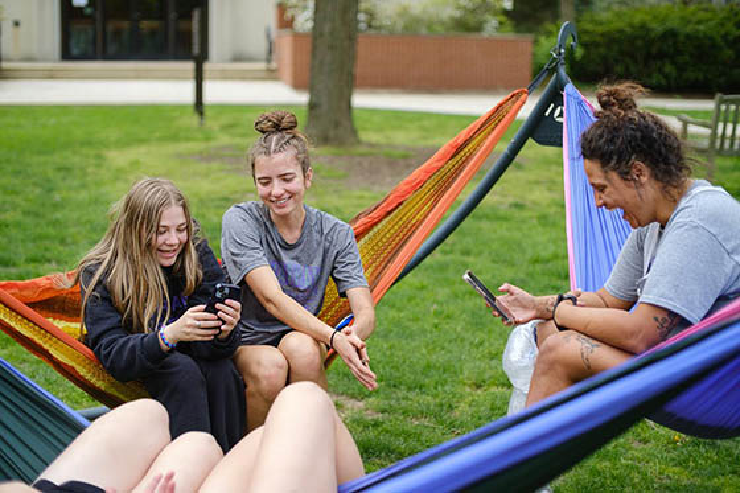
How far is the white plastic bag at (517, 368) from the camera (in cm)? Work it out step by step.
Endpoints: (530, 321), (508, 415)
Actual size ≈ 29.3 cm
Apparent size = √((530 − 508)² + (415 − 321)²) = 97 px
Focal length ≈ 850 px
Depth = focal length × actual size ÷ apparent size = 850 × 29.3 ÷ 97 = 256.8 cm
